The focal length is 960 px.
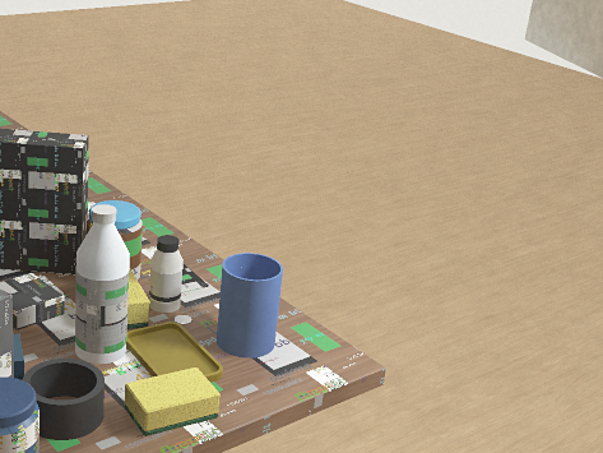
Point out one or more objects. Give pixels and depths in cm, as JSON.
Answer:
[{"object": "jar", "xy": [0, 440], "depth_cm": 91.8}, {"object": "bottle", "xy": [166, 276], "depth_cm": 131.7}]

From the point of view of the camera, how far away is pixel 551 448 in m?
2.336

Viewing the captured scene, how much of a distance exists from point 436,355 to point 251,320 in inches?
59.31

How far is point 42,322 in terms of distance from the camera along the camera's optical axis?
1.281m

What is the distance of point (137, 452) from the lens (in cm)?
105.8

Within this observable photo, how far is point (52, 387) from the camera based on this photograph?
112.4 centimetres

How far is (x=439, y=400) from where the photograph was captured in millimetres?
2465

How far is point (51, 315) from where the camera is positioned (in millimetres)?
1289

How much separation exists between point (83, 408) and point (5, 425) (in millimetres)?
147

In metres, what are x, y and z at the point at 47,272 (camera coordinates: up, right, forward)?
(-0.069, -0.379, 1.406)

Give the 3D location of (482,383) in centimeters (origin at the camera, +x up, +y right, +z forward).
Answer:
(-41.1, 47.2, 256.0)

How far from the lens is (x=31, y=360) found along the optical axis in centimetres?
119.5

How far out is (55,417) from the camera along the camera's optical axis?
3.435 ft
